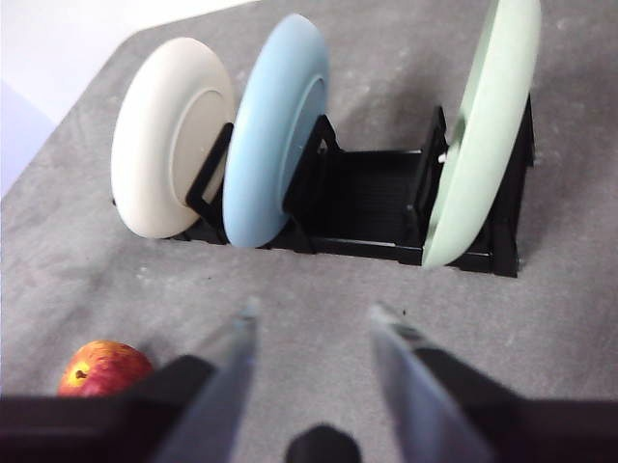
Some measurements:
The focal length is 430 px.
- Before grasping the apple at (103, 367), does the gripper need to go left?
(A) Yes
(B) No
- A
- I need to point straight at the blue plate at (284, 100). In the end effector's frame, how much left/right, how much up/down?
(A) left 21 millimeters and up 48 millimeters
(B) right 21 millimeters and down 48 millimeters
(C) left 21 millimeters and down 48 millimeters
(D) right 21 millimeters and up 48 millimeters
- A
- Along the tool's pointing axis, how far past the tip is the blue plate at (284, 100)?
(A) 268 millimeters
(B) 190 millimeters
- B
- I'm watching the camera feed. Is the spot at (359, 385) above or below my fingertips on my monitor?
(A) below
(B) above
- A
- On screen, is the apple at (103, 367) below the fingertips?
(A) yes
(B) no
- A
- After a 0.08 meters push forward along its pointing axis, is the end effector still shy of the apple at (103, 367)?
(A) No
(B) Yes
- B
